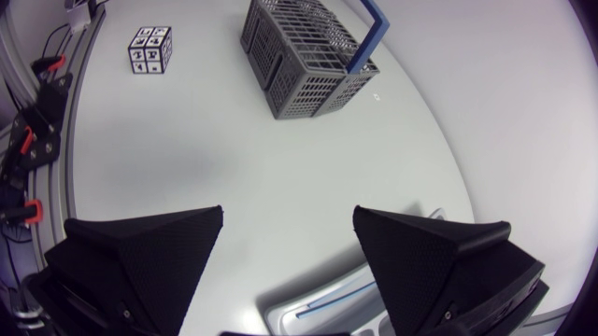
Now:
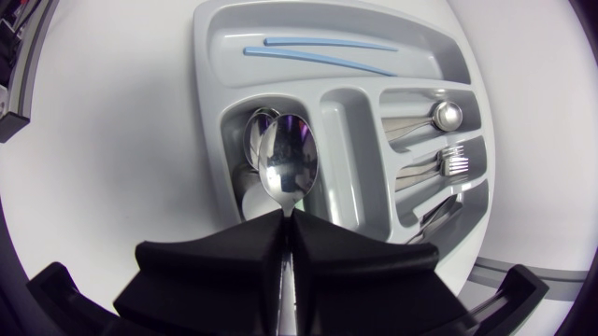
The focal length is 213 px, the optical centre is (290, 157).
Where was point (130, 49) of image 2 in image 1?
[214, 327]
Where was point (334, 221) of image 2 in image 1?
out of view
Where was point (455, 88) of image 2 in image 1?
hidden
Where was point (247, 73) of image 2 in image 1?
[302, 328]
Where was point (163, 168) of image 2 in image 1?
out of view
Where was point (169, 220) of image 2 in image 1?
out of view
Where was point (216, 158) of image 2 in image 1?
out of view
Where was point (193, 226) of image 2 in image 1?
out of view
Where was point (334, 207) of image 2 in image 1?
out of view
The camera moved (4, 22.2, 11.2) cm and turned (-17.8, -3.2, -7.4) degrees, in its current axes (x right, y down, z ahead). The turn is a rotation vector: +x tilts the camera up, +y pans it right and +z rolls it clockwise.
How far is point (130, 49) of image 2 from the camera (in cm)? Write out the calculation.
Same point in image 1: (214, 327)
Lens distortion: too large to triangulate
Depth ≈ 13.0 cm
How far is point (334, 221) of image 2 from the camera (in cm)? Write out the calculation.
Same point in image 1: out of view, so can't triangulate
Depth ≈ 14.0 cm
